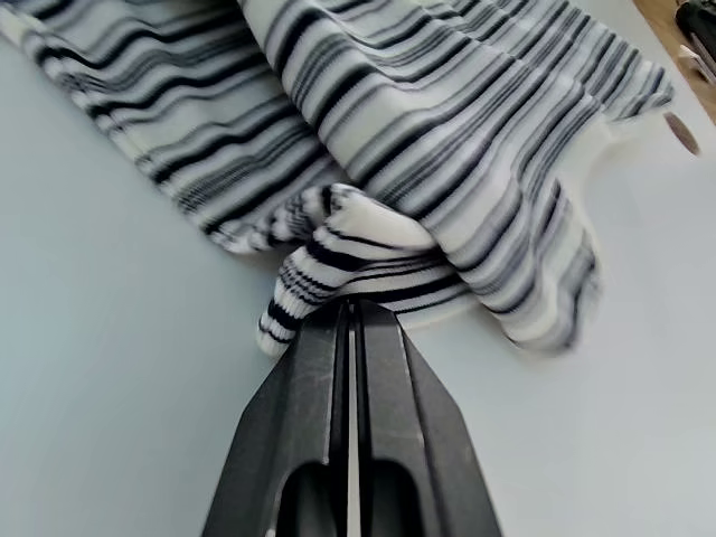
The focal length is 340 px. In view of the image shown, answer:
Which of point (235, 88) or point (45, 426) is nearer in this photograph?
point (45, 426)

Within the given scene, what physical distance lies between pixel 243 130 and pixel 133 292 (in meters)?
0.057

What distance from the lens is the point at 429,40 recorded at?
148 millimetres

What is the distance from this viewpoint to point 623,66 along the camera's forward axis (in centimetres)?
22.3

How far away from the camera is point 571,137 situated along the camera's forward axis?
0.544 ft

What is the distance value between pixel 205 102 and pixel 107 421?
3.72 inches

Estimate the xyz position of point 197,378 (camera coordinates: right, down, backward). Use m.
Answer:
(-0.041, 0.023, -0.087)

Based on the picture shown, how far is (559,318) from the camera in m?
0.121

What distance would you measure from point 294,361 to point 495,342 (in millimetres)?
75

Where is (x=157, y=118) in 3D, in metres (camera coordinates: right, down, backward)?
(-0.060, -0.052, -0.103)

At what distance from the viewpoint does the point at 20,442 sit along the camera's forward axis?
74 mm

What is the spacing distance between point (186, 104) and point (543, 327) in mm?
137

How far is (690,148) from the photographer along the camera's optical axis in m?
0.252

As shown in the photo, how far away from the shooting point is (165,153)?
10.0 centimetres

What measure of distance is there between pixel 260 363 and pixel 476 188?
82mm

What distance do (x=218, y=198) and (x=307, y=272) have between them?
1.53 inches

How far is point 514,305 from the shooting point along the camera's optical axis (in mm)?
112

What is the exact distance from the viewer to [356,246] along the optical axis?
8.1 cm

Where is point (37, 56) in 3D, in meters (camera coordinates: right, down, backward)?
(-0.092, -0.067, -0.095)
